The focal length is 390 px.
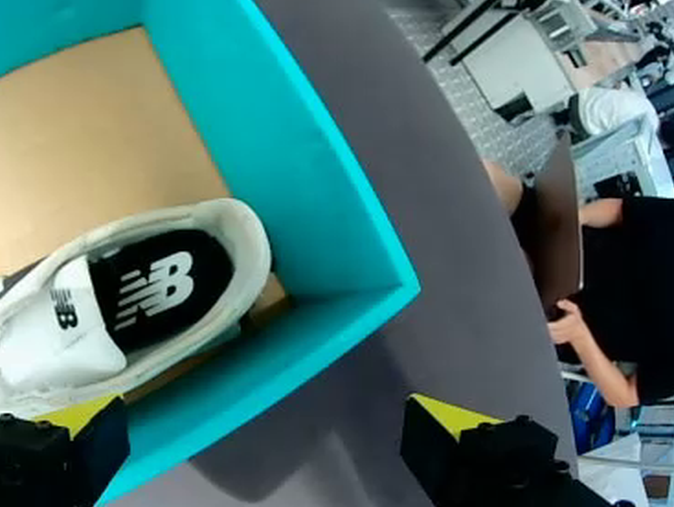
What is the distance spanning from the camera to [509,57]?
1.641 metres

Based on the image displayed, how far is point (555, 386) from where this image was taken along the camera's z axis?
476 mm

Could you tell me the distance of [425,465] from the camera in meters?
0.096

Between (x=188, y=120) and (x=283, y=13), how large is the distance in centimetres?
18.9

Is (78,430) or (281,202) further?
(281,202)

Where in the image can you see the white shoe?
[67, 326]

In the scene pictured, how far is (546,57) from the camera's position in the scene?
4.889ft

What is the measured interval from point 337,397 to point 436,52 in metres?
1.543

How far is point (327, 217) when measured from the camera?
208mm

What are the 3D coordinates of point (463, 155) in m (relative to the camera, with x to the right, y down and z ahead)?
(0.158, -0.118, 0.447)

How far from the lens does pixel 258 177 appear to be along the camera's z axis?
0.245m

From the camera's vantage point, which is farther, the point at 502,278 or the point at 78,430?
the point at 502,278

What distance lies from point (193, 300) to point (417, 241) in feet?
0.769

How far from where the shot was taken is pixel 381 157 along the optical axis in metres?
0.379

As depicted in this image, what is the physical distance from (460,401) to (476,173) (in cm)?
26.5

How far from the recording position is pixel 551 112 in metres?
2.335

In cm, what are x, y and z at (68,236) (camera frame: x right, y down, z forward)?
(-18.4, -1.3, 22.2)

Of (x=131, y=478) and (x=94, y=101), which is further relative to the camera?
(x=94, y=101)
